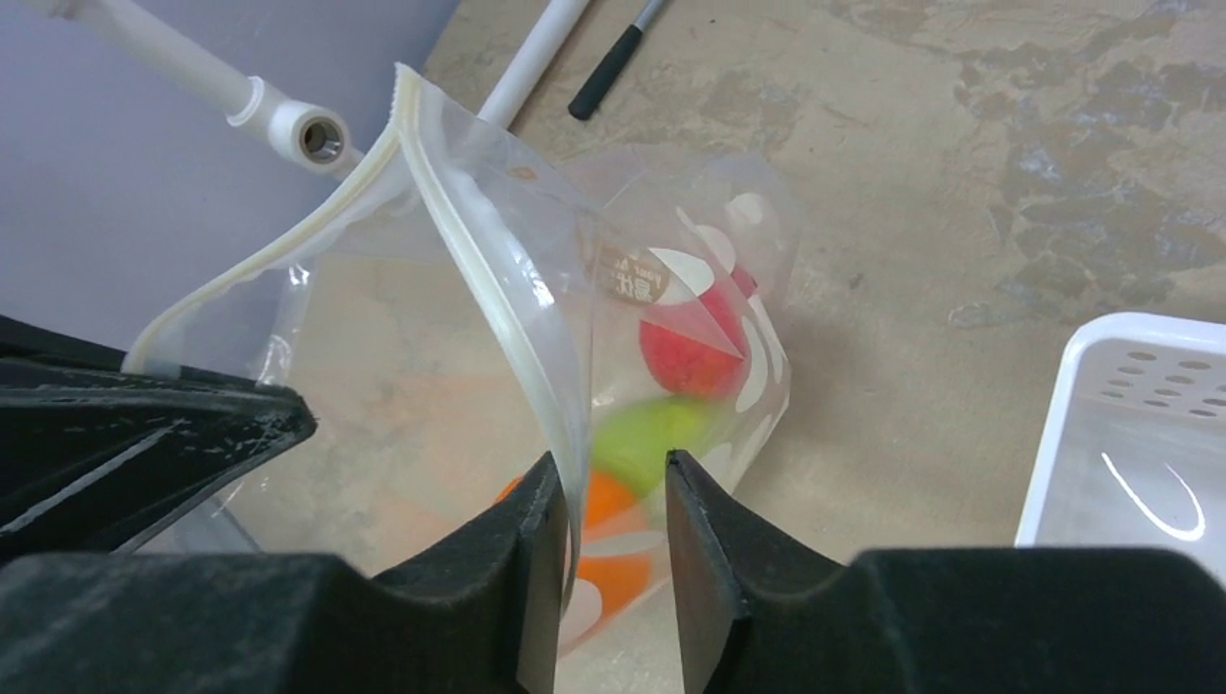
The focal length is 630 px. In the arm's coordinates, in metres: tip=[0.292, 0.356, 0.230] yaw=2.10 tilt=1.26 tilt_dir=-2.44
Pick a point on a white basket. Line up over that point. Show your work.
White basket: pixel (1129, 466)
Going straight down, the gripper lands at: (810, 549)
Offset right in the image: about 0.142 m
Offset up in the image: about 0.027 m
Image right, in the arm's axes = (cos(yaw), sin(yaw)) = (cos(2.10), sin(2.10)) = (-0.505, 0.863)
Image up, in the arm's axes = (-sin(yaw), cos(yaw)) = (-0.863, -0.505)
Move = offset right * image right + offset up * image up = 0.142 * (-0.505, 0.863) + 0.027 * (-0.863, -0.505) = (-0.095, 0.109) m
New position = tip + move = (0.292, 0.356) + (-0.095, 0.109) = (0.197, 0.465) m
Length of the move = sqrt((-0.095)^2 + 0.109^2) = 0.145 m
Lined up before moving (within 0.02 m)? 0.145 >= 0.02, so no
